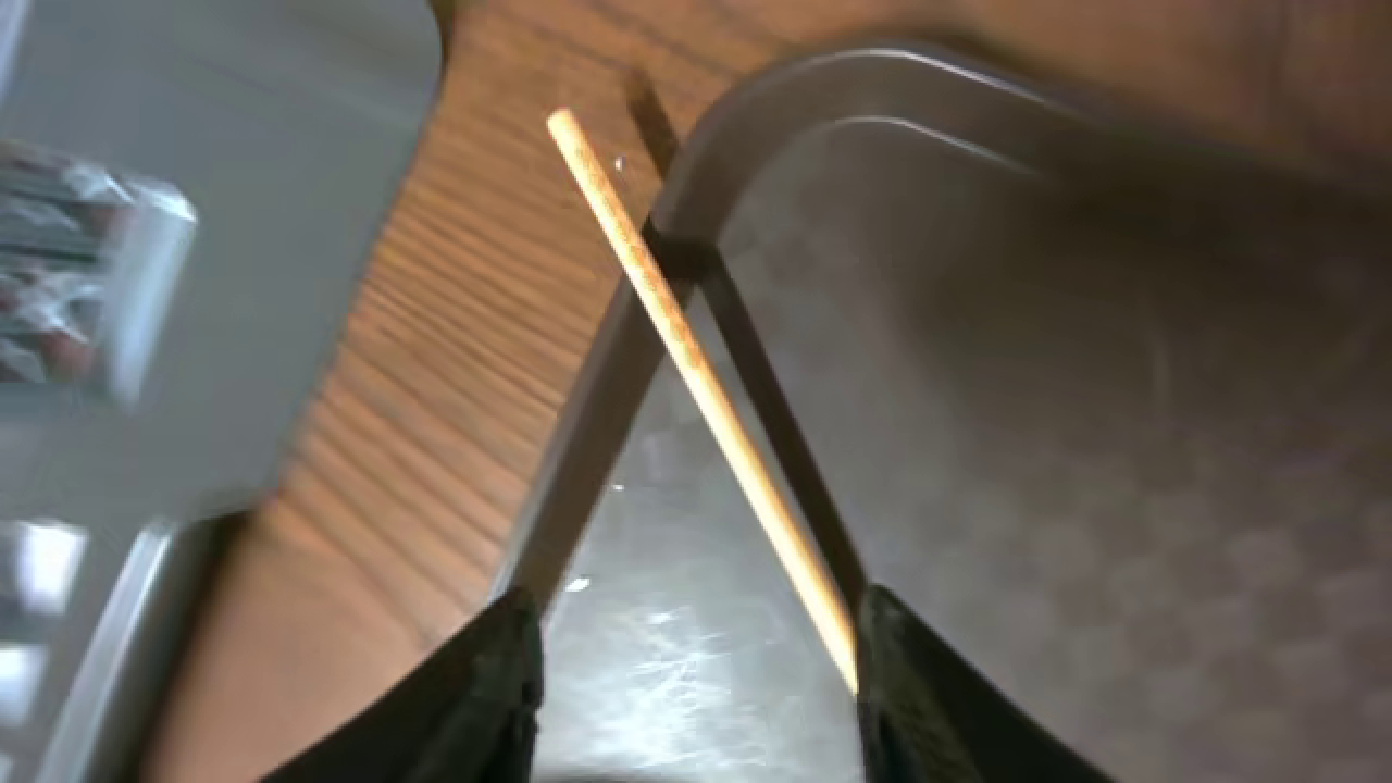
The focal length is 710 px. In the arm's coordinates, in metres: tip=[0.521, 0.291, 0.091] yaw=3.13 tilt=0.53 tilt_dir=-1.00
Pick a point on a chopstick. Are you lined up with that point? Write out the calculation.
Chopstick: at (794, 547)
Where the gripper would land: (792, 533)
Offset right in the picture ≈ 0.001 m
Offset up in the picture ≈ -0.003 m
Picture right, in the arm's axes = (cos(yaw), sin(yaw)) = (cos(3.13), sin(3.13)) = (-1.000, 0.012)
Picture up, in the arm's axes = (-sin(yaw), cos(yaw)) = (-0.012, -1.000)
Move = offset right × picture right + offset up × picture up = 0.001 × (-1.000, 0.012) + (-0.003) × (-0.012, -1.000) = (-0.001, 0.003) m
New position = tip + move = (0.521, 0.291) + (-0.001, 0.003) = (0.520, 0.294) m
Distance to move = √((-0.001)² + 0.003²) = 0.003 m
Lined up (within 0.02 m)? 0.003 < 0.02, so yes
